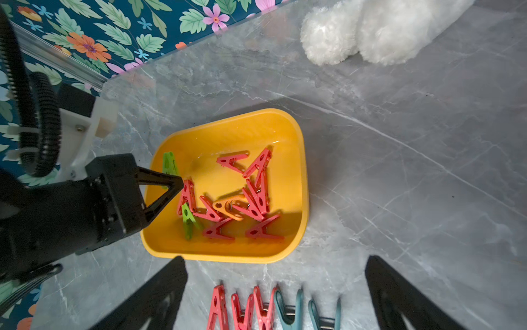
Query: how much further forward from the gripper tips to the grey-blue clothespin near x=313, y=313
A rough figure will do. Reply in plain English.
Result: 5 cm in the pointing direction.
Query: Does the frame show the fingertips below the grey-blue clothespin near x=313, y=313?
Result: No.
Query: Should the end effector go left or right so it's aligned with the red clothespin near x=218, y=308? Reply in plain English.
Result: The red clothespin near x=218, y=308? left.
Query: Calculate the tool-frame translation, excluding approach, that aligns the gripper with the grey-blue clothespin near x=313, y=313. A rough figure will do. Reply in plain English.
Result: Move the gripper 5 cm to the right and 15 cm down.
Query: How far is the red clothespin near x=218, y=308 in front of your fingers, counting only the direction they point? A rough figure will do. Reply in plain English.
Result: Approximately 7 cm.
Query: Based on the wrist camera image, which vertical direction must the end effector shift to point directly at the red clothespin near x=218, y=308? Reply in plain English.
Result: Down, in its own frame.
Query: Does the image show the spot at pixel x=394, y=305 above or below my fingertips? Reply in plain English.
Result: In the image, the spot at pixel x=394, y=305 is below the fingertips.
